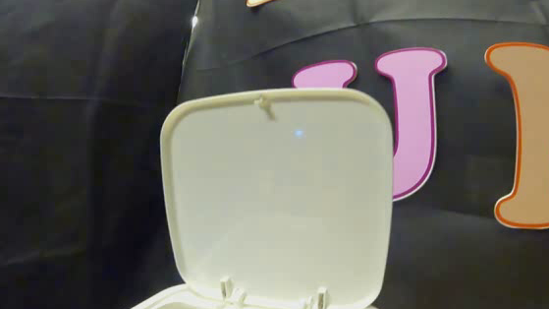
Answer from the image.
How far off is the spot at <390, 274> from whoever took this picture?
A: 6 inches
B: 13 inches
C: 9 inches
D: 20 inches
D
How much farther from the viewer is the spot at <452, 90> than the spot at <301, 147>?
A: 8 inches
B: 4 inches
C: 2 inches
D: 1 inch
A
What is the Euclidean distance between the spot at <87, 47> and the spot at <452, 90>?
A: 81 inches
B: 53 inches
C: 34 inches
C
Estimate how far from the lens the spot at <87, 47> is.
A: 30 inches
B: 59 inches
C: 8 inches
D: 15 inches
A
